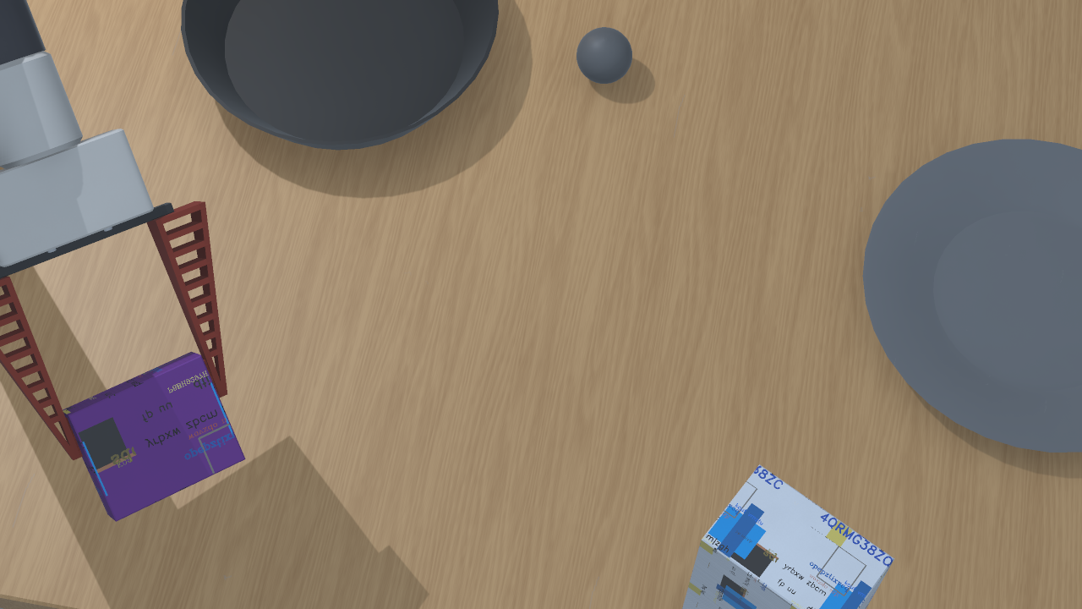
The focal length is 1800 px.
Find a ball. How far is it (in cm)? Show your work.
Location: (604, 55)
Opposite edges: (604, 27), (604, 83)
Size in pixels = 83 − 27 = 56 px
Physical size ≈ 4.2 cm
Depth = focal length × physical size ÷ size in pixels = 1800 × 4.2 ÷ 56 = 135.0 cm
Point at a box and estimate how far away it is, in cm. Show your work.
Location: (154, 435)
Opposite edges: (86, 467), (221, 405)
Size in pixels = √((221 − 86)² + (467 − 405)²) = 149 px
Physical size ≈ 8.5 cm
Depth = focal length × physical size ÷ size in pixels = 1800 × 8.5 ÷ 149 = 102.7 cm
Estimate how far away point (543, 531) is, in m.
1.220
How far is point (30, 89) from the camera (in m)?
1.000
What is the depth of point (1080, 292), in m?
1.305
